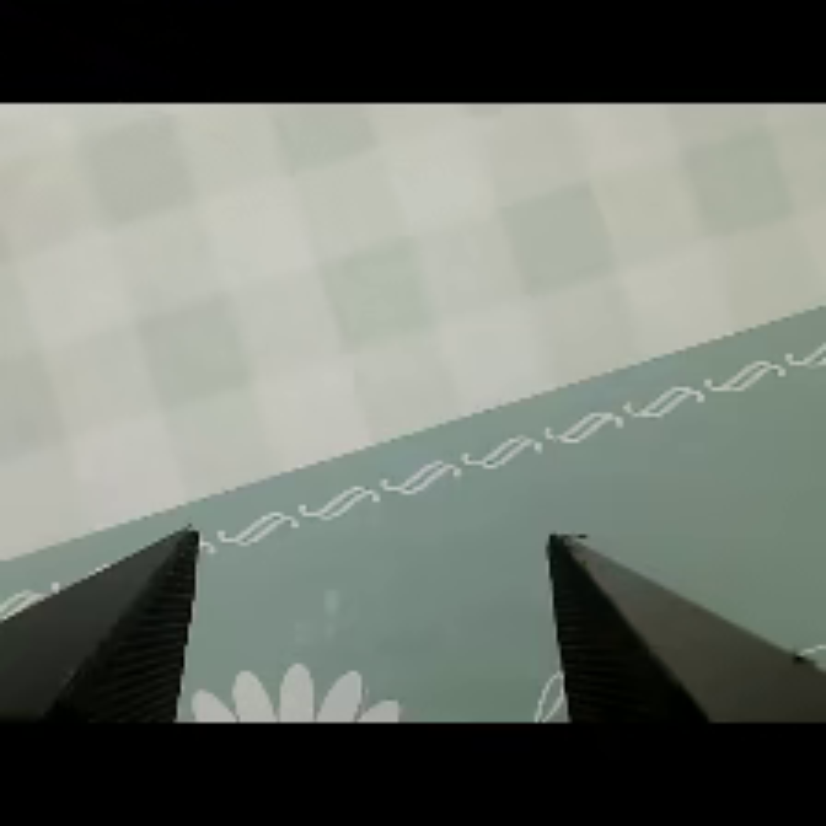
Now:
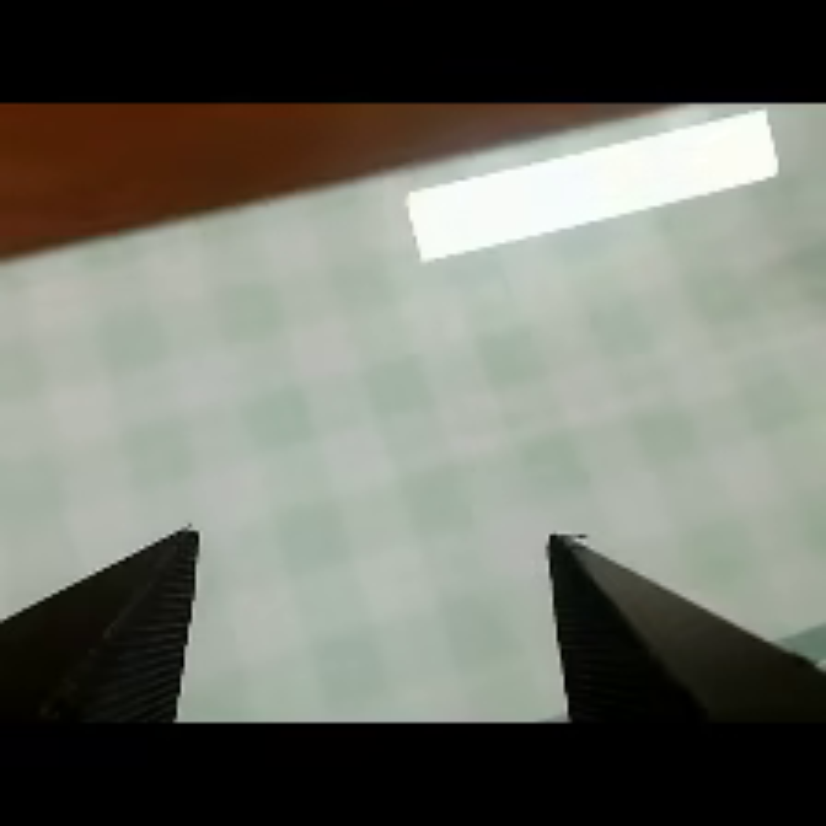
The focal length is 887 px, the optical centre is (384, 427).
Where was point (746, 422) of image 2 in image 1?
out of view
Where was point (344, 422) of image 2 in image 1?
out of view
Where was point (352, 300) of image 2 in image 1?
out of view
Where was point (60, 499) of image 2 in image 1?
out of view
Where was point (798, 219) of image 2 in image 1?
out of view
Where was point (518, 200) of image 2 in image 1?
out of view
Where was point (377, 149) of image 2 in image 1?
out of view
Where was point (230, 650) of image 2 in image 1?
[202, 287]
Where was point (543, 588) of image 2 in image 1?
[634, 200]
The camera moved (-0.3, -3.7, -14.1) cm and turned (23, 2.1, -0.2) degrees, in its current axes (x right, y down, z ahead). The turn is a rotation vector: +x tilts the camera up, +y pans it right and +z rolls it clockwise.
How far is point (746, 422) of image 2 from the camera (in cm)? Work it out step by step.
Same point in image 1: out of view, so can't triangulate
Depth by eye ~ 57.1 cm
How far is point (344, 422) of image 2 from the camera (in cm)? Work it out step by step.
Same point in image 1: out of view, so can't triangulate
Depth by eye ~ 55.7 cm
